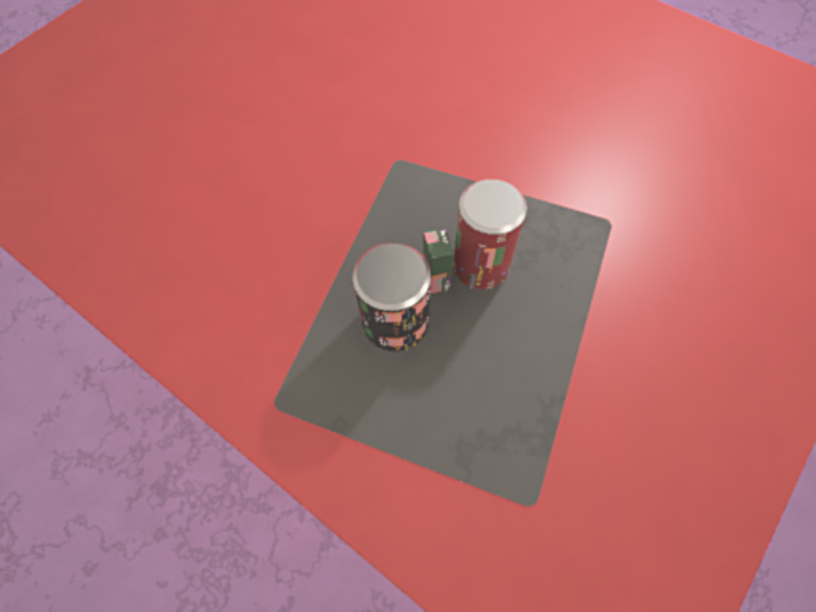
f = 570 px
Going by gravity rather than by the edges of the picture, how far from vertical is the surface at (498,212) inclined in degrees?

Around 90 deg

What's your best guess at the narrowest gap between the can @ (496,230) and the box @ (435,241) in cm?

Around 1 cm

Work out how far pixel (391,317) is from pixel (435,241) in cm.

Around 10 cm

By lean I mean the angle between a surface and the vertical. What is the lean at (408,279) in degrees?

Around 90 deg

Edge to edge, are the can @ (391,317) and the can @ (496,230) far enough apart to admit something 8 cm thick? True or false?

False

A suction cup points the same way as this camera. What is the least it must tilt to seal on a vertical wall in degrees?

Around 64 deg

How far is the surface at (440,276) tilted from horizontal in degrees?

Around 90 deg

